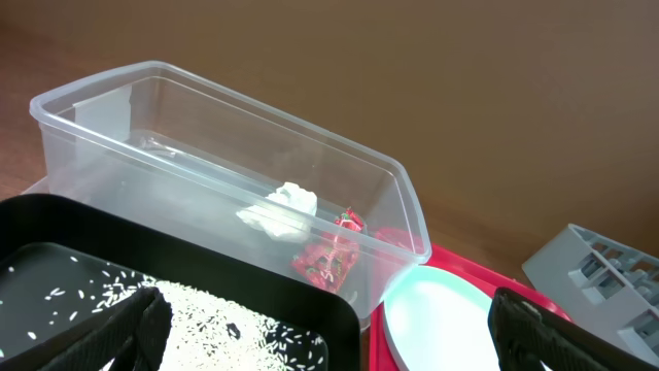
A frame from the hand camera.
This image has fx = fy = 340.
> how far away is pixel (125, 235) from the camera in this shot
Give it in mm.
Approximately 256 mm
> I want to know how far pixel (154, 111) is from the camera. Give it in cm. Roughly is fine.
Approximately 39 cm
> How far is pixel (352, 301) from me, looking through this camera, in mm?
Approximately 287 mm
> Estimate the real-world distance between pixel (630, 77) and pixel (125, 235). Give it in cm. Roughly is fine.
Approximately 73 cm
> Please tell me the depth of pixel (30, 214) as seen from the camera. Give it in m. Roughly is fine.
Approximately 0.24 m
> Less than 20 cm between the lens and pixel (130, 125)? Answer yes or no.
No
